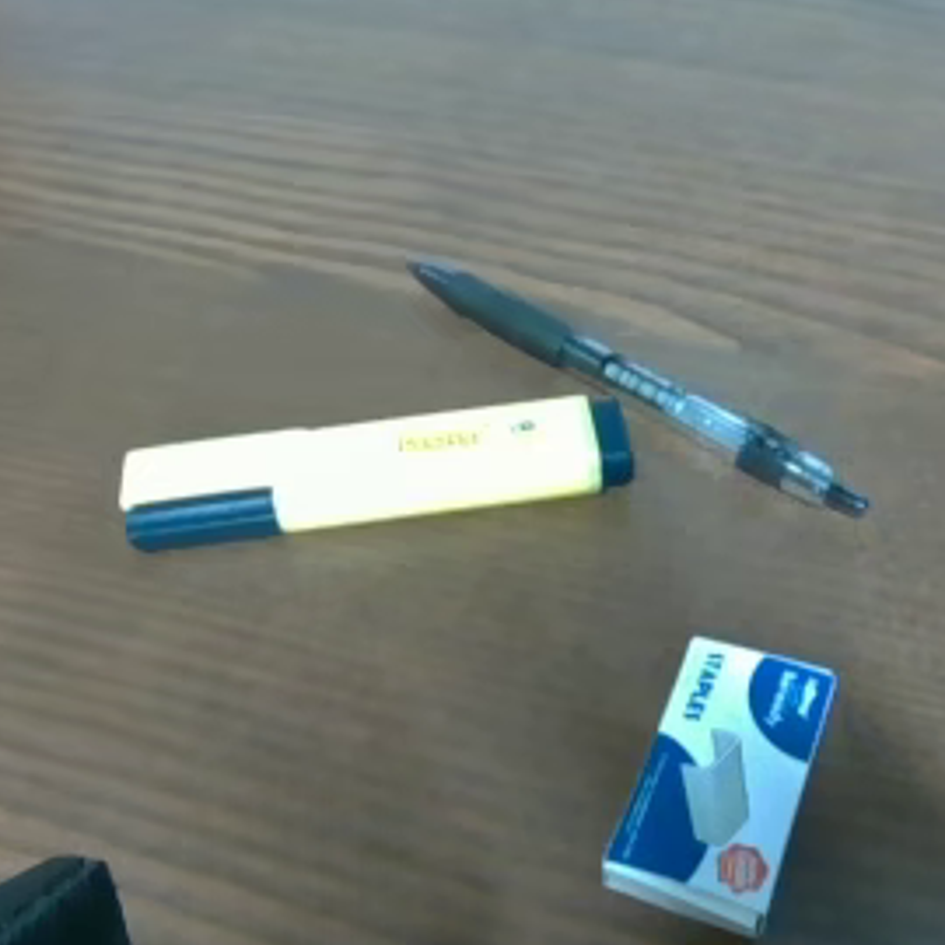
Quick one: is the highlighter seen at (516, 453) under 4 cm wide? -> yes
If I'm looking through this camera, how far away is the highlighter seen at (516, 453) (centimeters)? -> ~26.7 cm
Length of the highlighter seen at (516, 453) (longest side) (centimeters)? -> ~11.6 cm
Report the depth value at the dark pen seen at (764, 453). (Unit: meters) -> ~0.279 m
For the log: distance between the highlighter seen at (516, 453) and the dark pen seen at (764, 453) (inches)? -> ~2.4 in
